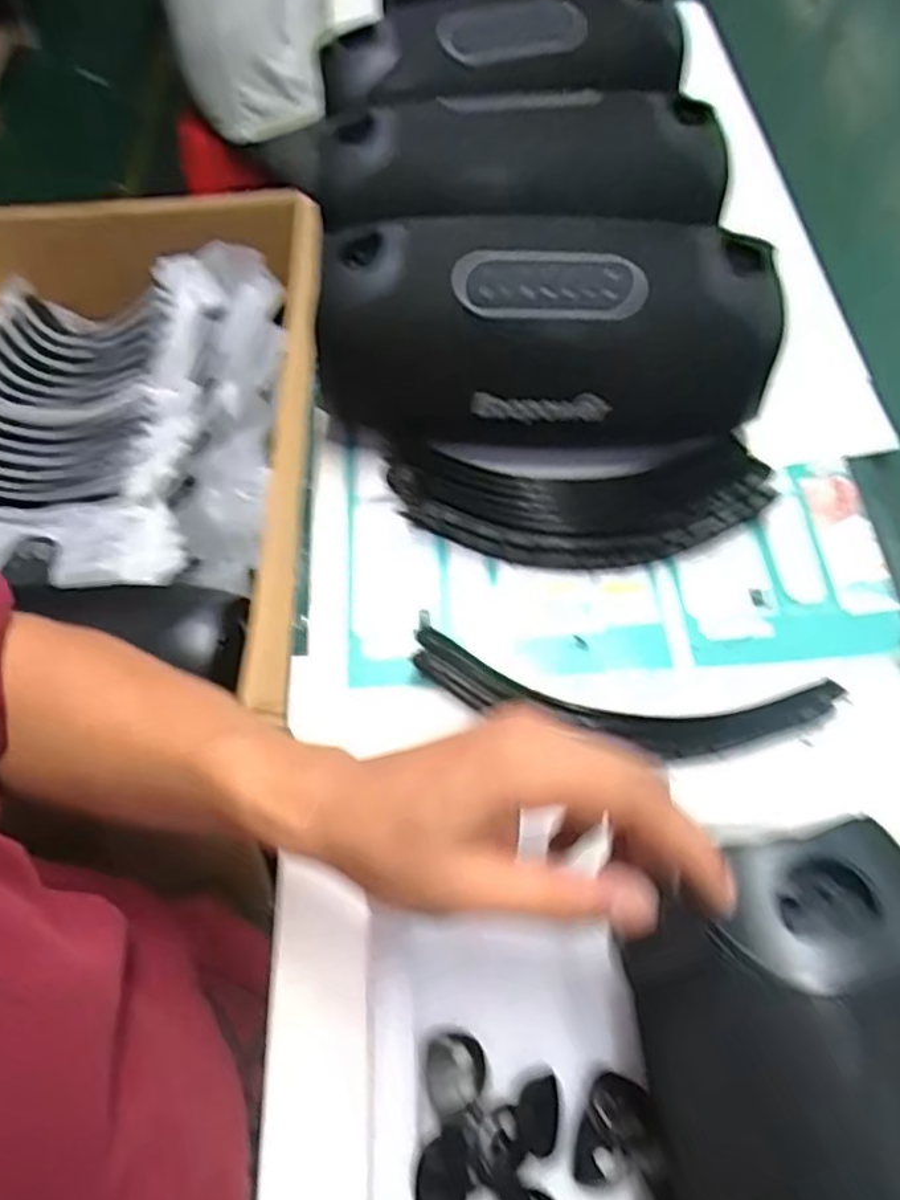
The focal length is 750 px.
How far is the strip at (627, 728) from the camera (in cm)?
43.5
